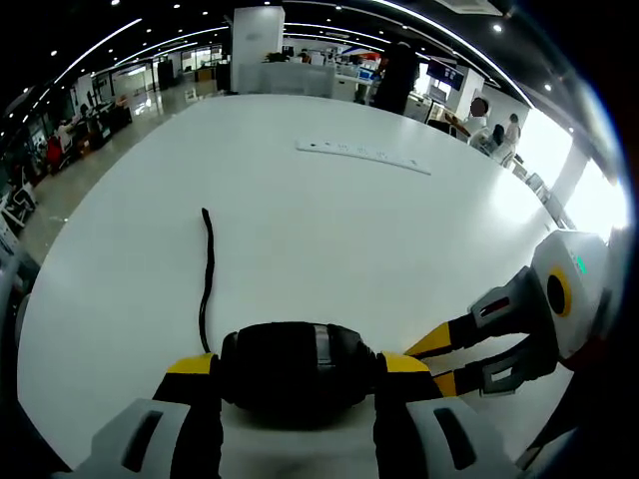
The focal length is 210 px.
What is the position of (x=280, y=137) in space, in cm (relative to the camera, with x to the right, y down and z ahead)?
(-5.6, -22.8, 37.2)

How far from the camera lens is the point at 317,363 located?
0.259 ft

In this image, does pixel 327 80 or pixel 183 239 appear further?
pixel 327 80

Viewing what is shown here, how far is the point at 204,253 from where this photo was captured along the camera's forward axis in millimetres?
204

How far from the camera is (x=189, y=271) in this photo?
0.190m

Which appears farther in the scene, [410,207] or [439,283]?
[410,207]

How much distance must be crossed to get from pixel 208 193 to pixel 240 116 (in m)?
0.344

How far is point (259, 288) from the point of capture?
0.613 ft

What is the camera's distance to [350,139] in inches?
15.29

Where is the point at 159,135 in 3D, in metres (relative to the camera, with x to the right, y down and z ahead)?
(-0.410, -0.323, 0.408)

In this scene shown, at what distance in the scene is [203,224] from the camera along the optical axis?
22.7cm

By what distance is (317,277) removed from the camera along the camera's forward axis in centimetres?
19.8

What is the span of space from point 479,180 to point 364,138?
0.323 metres

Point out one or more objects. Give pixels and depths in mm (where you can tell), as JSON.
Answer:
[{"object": "tape measure", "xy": [285, 349], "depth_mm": 78}, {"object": "thin black cable", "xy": [210, 269]}]

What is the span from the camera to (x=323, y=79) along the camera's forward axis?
0.689 meters

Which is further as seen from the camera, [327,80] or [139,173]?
[327,80]

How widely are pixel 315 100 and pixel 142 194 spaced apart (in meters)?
0.615

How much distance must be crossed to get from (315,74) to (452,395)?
105.4 cm
